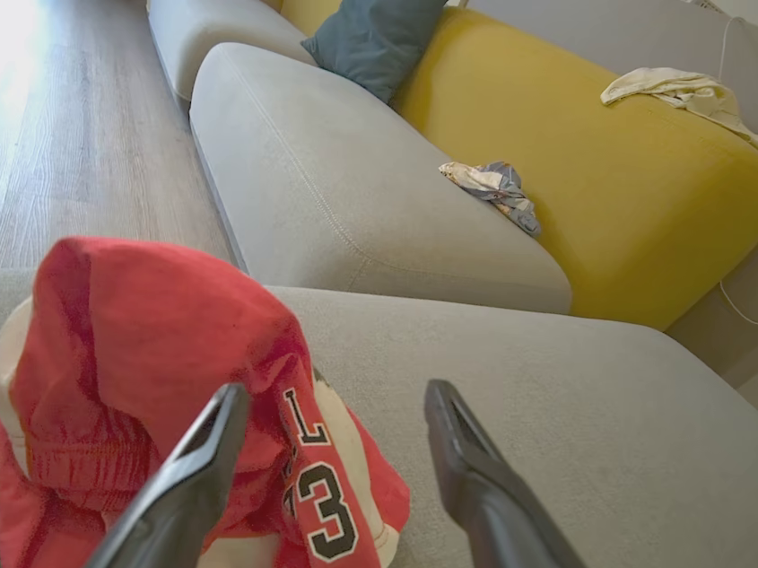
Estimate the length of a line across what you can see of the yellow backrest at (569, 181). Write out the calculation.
Physical span ≈ 92.8 cm
Edge pixels: (397, 96), (736, 264)
Apparent span = √((736 - 397)² + (264 - 96)²) = 378 px
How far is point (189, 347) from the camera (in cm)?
13.0
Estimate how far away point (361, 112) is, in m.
1.018
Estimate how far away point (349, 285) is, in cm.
62.4
